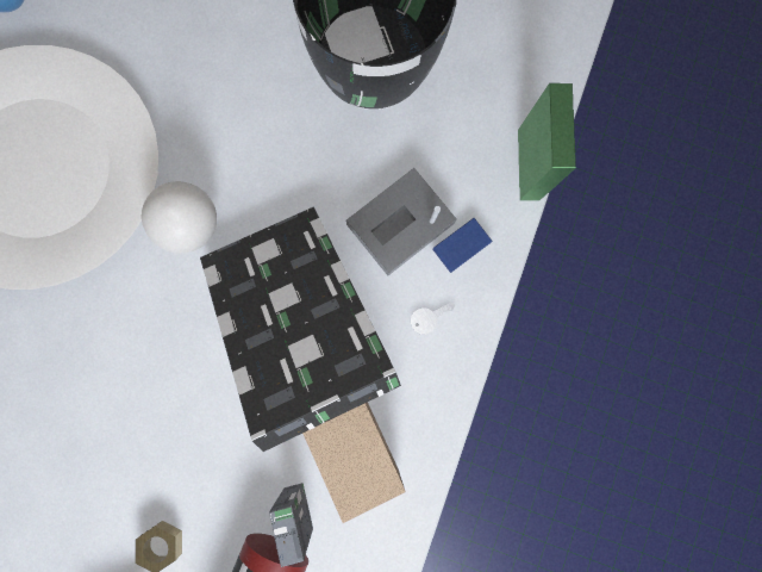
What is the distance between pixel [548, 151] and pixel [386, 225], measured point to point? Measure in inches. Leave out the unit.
7
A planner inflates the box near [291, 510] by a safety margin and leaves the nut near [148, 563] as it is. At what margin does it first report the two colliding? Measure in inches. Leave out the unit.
4
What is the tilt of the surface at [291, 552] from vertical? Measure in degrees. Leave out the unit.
90
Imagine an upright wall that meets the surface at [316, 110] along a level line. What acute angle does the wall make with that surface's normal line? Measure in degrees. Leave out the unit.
0
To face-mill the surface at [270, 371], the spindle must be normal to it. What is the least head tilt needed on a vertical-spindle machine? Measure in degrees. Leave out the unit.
31
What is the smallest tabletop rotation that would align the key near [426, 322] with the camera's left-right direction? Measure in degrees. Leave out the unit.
19
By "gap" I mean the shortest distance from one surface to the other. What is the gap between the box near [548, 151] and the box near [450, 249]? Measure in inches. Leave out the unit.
2
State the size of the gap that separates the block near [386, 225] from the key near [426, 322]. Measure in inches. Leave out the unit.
2
